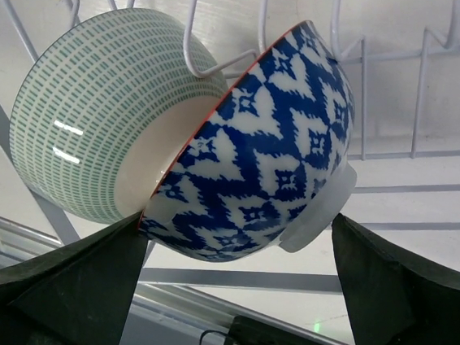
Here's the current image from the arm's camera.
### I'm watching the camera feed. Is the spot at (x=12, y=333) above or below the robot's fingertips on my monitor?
Below.

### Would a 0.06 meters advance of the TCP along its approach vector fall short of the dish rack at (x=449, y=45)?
Yes.

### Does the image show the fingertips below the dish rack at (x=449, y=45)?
Yes.

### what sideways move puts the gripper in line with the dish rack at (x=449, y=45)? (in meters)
Right 0.117 meters.

